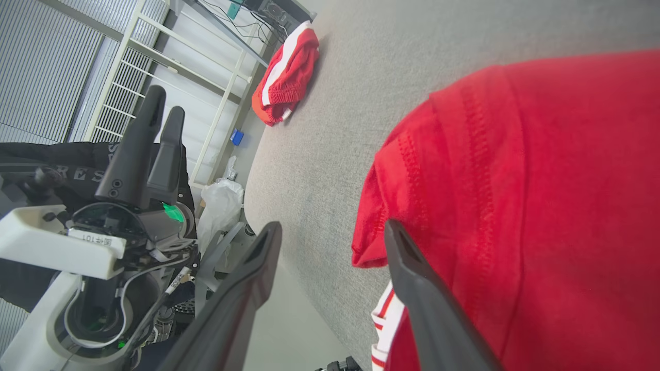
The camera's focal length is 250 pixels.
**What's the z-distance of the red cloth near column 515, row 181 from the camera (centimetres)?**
8.5 cm

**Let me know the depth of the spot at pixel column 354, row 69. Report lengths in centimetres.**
25.7 cm

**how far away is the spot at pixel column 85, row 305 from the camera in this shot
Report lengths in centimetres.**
15.5 cm

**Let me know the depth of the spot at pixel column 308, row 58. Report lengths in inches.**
13.0 in

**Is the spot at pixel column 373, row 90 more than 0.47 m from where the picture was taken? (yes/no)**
no

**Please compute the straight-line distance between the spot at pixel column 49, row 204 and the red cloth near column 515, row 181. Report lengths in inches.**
10.5 in

